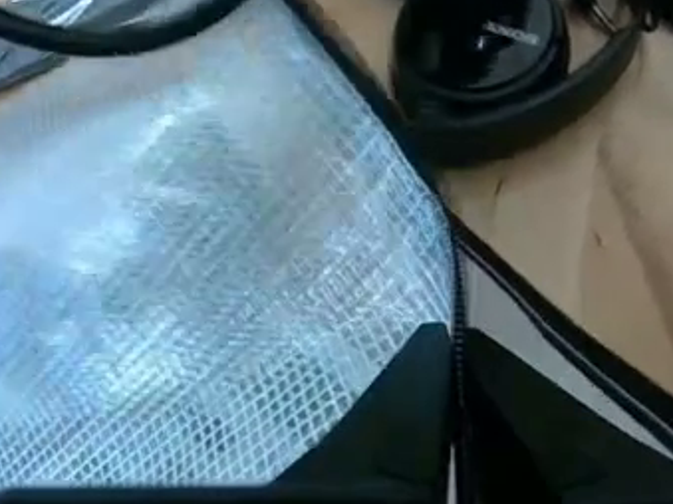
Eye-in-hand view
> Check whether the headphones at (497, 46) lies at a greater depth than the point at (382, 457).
Yep.
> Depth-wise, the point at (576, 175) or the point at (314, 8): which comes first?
The point at (576, 175).
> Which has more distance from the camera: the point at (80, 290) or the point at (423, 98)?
The point at (423, 98).
